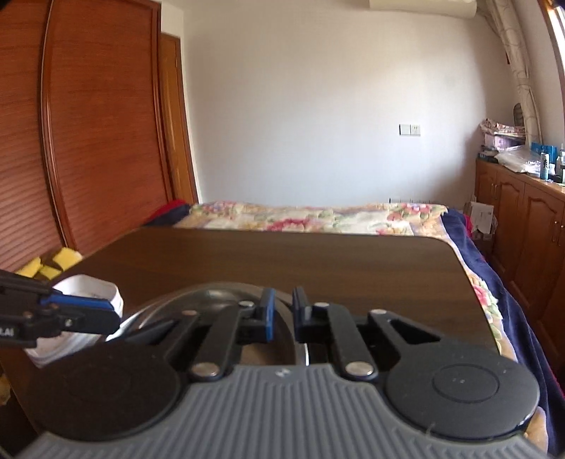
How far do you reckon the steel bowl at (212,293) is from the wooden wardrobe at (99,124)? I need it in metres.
1.19m.
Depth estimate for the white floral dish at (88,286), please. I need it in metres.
0.29m.
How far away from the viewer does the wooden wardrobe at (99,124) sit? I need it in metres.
0.89m.
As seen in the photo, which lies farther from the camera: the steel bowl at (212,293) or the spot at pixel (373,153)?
The spot at pixel (373,153).
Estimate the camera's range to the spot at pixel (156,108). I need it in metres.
1.24m.
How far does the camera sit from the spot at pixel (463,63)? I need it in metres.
1.42m.
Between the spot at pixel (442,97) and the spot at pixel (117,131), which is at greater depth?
The spot at pixel (442,97).
